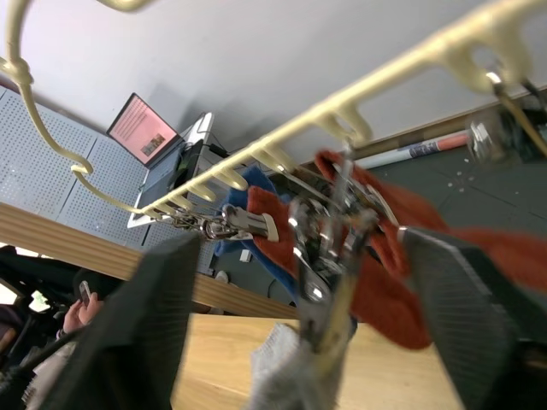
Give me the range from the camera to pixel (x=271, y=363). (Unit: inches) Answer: 16.5
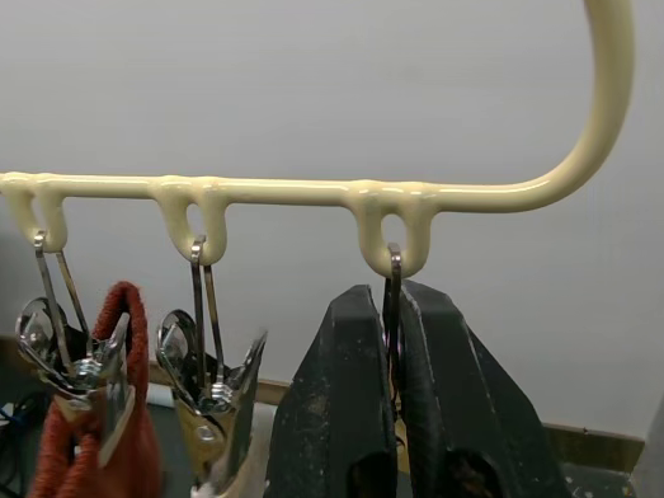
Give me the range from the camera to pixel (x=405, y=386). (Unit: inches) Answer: 3.3
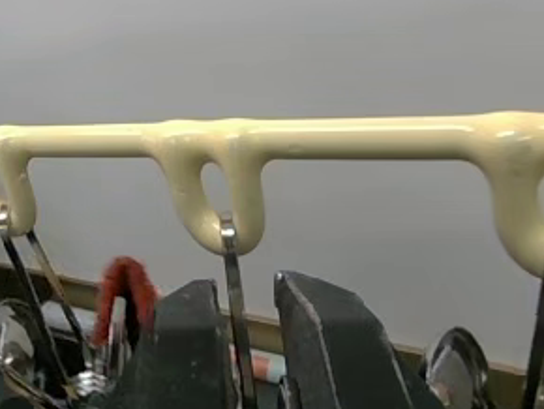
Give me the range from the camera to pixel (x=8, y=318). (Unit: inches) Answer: 4.7
